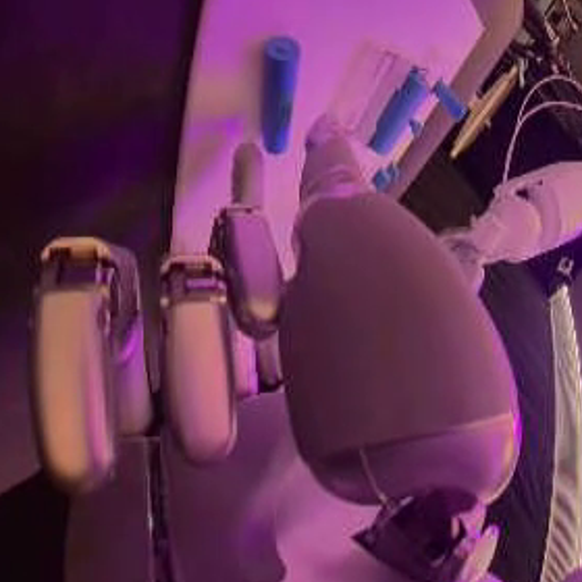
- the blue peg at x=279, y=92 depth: 9.8 centimeters
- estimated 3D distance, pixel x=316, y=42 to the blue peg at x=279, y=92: 3.8 centimeters
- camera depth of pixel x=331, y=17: 10.3 centimeters
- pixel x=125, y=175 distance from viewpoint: 10.0 centimeters
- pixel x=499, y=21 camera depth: 27.1 centimeters
